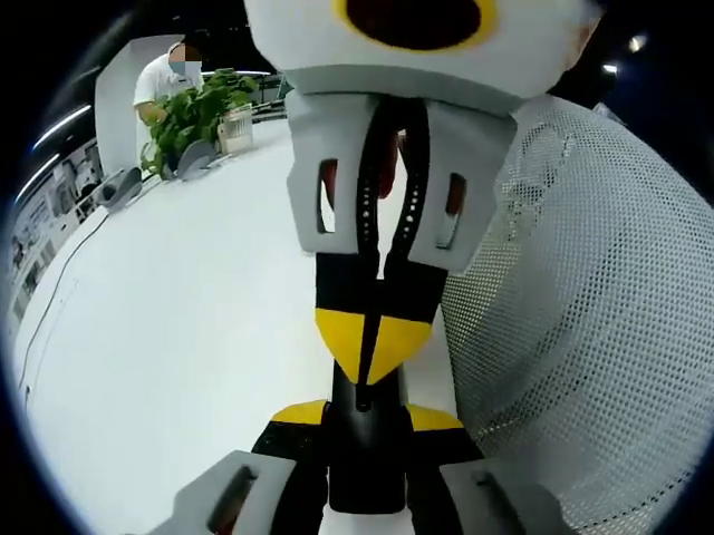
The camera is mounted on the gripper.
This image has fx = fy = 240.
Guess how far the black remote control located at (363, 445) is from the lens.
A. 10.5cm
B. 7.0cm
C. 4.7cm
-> A.
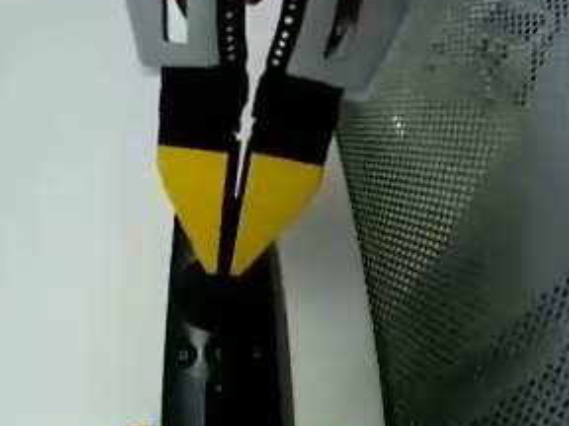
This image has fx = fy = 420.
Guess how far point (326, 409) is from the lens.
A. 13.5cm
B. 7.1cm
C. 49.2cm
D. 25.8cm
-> A.
